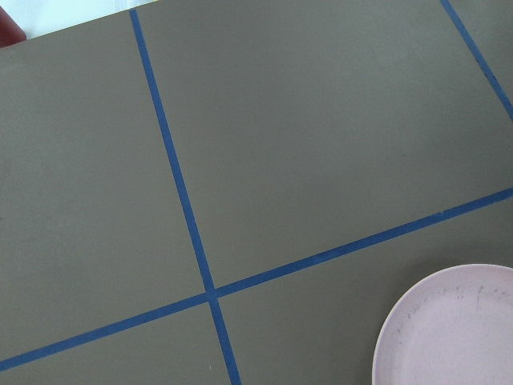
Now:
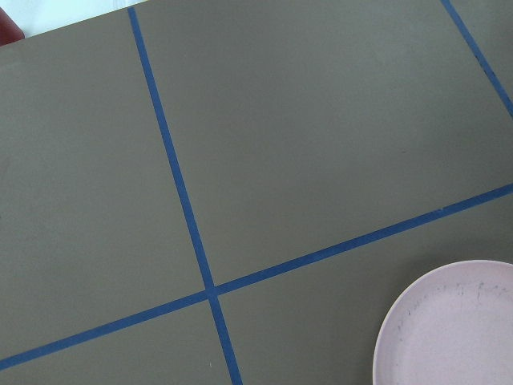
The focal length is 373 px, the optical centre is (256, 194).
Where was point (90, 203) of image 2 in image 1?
[91, 204]
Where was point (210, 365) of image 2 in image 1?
[210, 367]
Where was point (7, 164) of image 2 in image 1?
[8, 165]
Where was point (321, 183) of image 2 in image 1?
[321, 186]
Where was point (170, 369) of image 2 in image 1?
[170, 371]
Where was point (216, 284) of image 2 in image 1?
[216, 286]
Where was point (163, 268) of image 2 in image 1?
[164, 270]
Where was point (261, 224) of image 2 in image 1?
[262, 226]
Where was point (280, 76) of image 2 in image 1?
[281, 79]
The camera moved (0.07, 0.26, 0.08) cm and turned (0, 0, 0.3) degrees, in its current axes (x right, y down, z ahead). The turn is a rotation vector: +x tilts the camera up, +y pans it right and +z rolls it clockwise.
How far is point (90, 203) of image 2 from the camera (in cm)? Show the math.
Match in image 1: (91, 204)
Lens distortion: small
Corrected for the turn = (91, 204) rotated by (0, 0, -0.3) degrees = (91, 205)
Parallax in y = 205 - 203 = 2 px, too small to triangulate
Depth by eye ~ 43.4 cm
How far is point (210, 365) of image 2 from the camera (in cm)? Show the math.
Match in image 1: (210, 367)
Lens distortion: small
Corrected for the turn = (210, 367) rotated by (0, 0, -0.3) degrees = (211, 367)
Parallax in y = 367 - 365 = 2 px, too small to triangulate
Depth by eye ~ 38.0 cm
